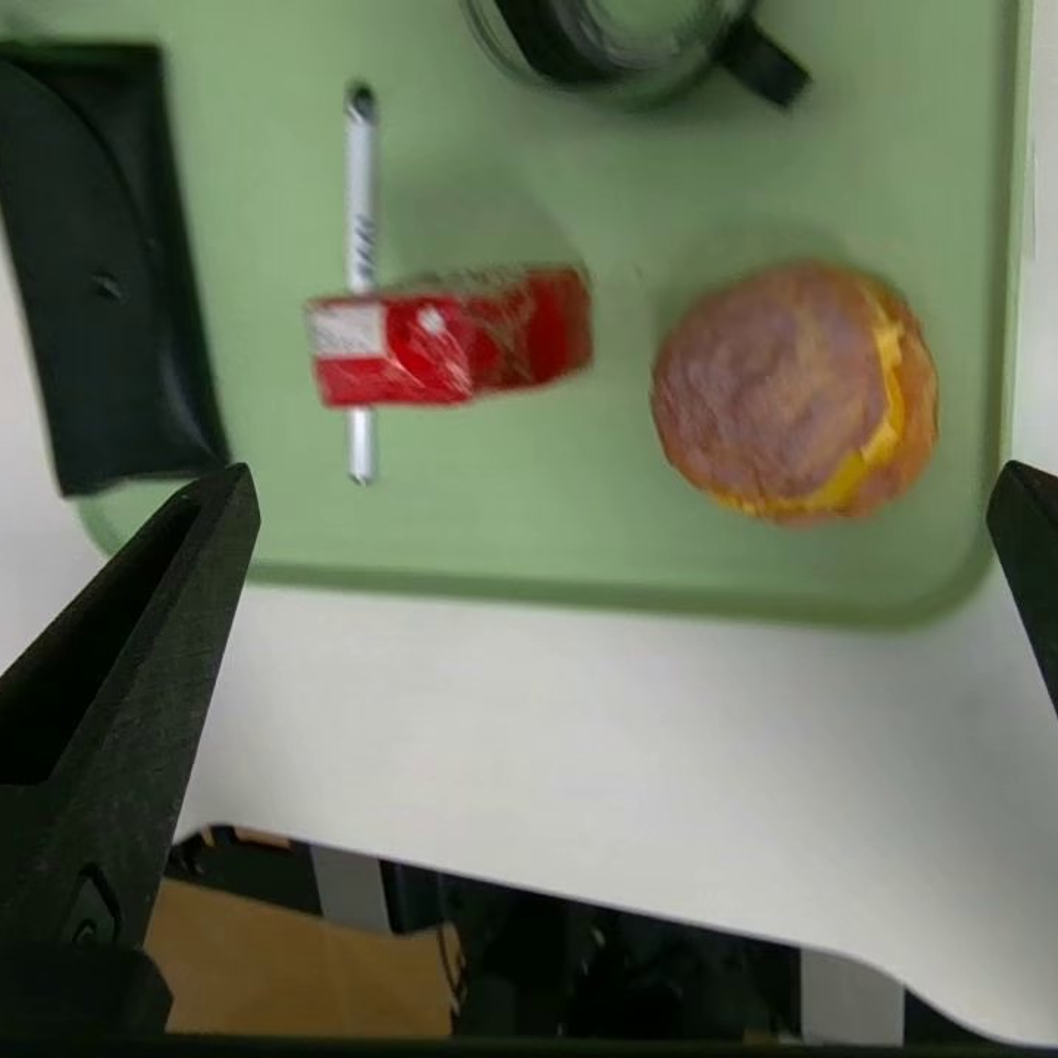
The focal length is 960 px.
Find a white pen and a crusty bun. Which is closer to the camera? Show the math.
White pen: at (363, 122), depth: about 31.7 cm
Crusty bun: at (795, 369), depth: about 23.7 cm
Depths: 23.7 < 31.7
Closer: crusty bun
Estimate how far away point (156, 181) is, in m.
0.345
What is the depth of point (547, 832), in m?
0.399
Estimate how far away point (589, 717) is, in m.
0.370
